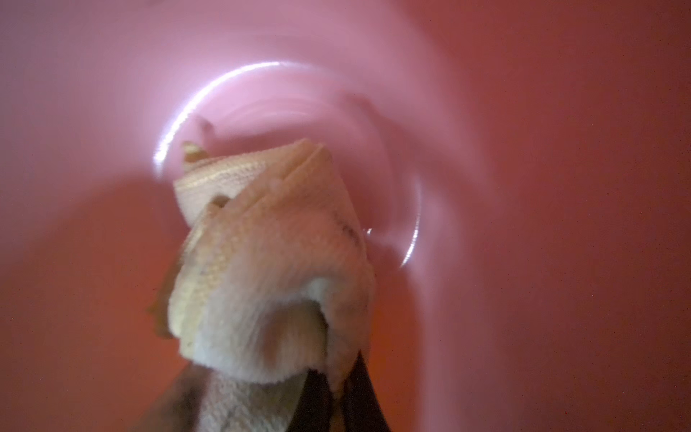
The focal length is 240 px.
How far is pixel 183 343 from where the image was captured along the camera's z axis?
0.076m

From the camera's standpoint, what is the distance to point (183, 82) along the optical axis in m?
0.094

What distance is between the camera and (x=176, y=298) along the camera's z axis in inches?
3.17

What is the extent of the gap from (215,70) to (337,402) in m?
0.116

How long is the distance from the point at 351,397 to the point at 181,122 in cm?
11.1

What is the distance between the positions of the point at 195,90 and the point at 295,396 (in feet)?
0.363

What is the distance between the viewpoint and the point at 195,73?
0.094 metres

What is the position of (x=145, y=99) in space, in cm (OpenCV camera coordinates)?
(-7.5, -4.1, 9.4)

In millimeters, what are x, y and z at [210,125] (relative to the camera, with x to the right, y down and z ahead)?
(-54, -33, 101)

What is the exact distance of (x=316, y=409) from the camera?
62 mm

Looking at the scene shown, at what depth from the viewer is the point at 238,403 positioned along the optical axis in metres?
0.081

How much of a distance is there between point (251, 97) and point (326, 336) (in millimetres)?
90

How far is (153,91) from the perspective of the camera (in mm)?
93

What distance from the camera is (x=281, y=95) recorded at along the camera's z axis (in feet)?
0.322

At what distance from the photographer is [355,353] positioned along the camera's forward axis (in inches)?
3.07

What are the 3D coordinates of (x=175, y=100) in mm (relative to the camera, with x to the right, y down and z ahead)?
(-65, -42, 97)
